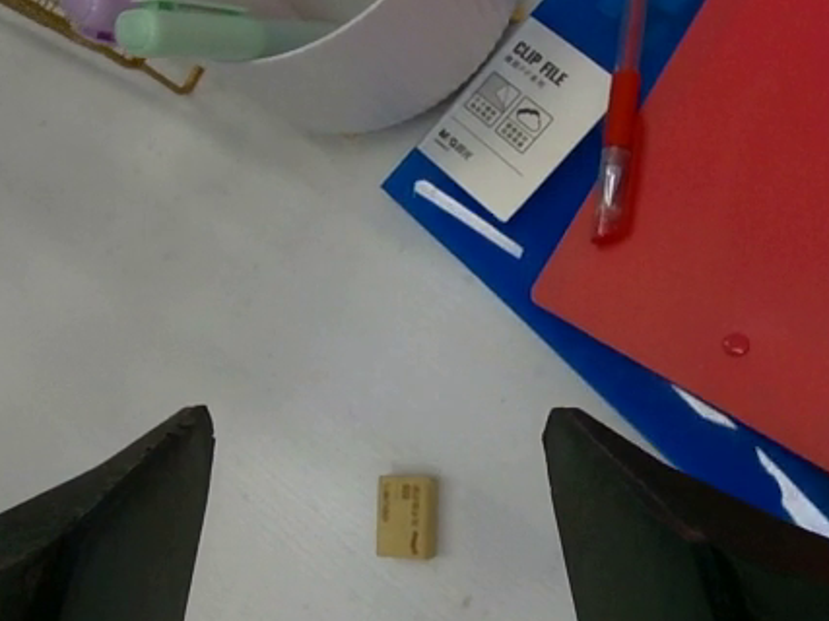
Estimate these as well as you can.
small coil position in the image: no small coil in this image
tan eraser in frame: yes
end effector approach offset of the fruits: can't see any fruits
